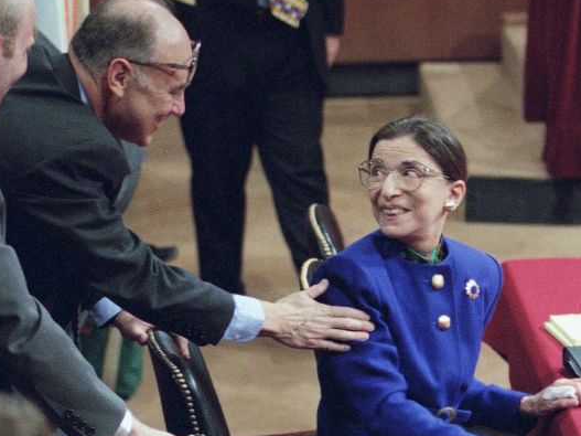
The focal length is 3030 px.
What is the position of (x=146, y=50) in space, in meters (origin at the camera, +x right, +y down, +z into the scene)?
(-0.26, -0.30, 5.48)

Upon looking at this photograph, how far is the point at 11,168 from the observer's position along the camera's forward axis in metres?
5.29

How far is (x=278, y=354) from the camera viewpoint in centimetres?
956

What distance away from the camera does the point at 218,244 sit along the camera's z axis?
32.9 ft

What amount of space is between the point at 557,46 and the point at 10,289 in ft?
22.5

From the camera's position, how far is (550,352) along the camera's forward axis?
18.6ft

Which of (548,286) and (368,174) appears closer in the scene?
(368,174)

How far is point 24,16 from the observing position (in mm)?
4959

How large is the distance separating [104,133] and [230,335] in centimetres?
48

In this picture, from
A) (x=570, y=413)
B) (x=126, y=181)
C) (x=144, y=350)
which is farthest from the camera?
(x=144, y=350)

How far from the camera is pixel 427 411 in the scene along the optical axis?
201 inches

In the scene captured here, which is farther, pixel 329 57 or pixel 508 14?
pixel 508 14

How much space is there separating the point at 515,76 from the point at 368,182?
29.0 feet

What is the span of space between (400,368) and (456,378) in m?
0.15

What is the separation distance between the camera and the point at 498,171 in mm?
11800

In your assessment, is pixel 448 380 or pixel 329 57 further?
pixel 329 57

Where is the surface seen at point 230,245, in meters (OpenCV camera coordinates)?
(-0.20, 0.09, 10.07)

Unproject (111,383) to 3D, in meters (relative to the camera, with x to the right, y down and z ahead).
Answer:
(-0.53, 0.49, 9.02)

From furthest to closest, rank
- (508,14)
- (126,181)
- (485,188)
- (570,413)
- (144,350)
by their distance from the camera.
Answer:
(508,14)
(485,188)
(144,350)
(126,181)
(570,413)

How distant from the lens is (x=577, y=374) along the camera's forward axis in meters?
5.38

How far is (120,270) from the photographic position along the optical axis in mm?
5382

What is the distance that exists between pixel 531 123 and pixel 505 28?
8.55 feet

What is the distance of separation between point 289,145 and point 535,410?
443 centimetres
